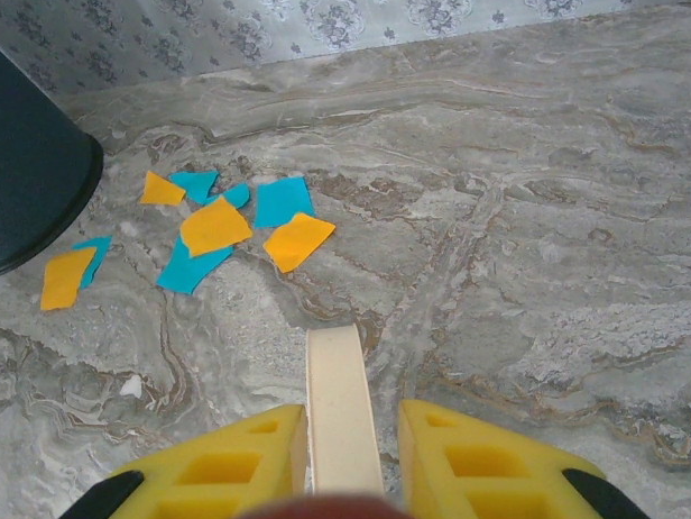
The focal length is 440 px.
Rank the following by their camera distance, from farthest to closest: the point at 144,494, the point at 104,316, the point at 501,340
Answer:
1. the point at 104,316
2. the point at 501,340
3. the point at 144,494

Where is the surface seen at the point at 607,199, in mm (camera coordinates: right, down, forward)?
(195, -45, 323)

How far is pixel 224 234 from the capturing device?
16.23 inches

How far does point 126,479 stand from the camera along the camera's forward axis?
6.4 cm

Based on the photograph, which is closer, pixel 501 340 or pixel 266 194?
pixel 501 340

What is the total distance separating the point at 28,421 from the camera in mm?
364

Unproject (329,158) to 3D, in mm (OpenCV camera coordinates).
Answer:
(-16, -98, 428)

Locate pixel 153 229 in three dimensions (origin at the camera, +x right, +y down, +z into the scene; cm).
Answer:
(-19.7, -3.0, 44.6)

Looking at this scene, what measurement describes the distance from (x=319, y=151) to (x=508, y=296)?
0.236 metres

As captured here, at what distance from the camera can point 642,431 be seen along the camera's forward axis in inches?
9.55

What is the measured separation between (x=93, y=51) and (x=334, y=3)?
0.347 metres

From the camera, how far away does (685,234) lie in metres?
0.293

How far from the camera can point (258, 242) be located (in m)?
0.398

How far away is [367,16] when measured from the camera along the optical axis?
0.476 metres

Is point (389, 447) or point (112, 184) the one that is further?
point (112, 184)

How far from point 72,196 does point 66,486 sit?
0.308 meters

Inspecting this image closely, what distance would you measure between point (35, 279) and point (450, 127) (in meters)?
0.451

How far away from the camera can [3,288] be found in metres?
0.464

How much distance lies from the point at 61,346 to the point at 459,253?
0.363 m

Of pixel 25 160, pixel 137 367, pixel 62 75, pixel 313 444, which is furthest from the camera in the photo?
pixel 62 75

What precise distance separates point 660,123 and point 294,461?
0.398 meters

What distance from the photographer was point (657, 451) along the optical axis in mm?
236

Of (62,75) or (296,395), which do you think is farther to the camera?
(62,75)
